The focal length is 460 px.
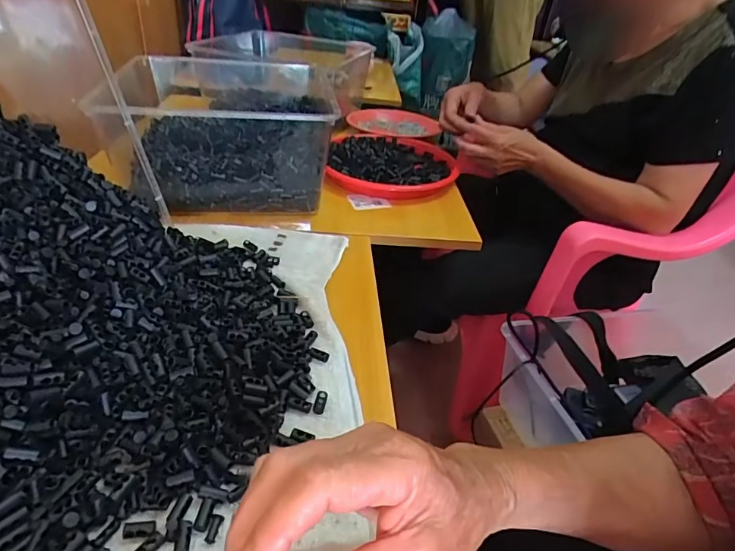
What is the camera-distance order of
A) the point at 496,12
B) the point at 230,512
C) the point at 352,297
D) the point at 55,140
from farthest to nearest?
the point at 496,12 → the point at 352,297 → the point at 55,140 → the point at 230,512

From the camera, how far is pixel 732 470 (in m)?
0.31

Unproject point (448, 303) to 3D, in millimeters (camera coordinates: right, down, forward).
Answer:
(132, 47, 758)

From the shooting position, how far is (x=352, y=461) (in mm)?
199

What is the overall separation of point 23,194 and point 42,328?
0.478ft

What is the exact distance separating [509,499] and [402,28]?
2161mm

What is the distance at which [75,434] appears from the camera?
12.60 inches

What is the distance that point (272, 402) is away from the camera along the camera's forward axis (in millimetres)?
363

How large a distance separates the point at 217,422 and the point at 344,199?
43.7 cm

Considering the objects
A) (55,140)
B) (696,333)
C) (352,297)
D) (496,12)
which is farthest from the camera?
(696,333)

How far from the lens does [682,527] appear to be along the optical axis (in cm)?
30.9

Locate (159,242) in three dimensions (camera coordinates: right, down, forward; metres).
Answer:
(-0.200, -0.032, 0.447)

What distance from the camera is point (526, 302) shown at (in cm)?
75.6

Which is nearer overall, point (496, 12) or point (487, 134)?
point (487, 134)

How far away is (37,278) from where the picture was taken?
0.37 metres

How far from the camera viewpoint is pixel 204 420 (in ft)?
1.10

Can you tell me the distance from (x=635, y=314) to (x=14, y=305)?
817 mm

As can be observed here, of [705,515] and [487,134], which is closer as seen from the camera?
[705,515]

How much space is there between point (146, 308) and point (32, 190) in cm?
15.8

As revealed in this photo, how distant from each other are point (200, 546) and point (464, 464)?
0.17 meters

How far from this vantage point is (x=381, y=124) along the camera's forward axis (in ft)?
3.35

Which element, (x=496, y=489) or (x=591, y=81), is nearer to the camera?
(x=496, y=489)

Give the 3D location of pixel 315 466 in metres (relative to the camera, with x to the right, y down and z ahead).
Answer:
(-0.022, 0.081, 0.196)
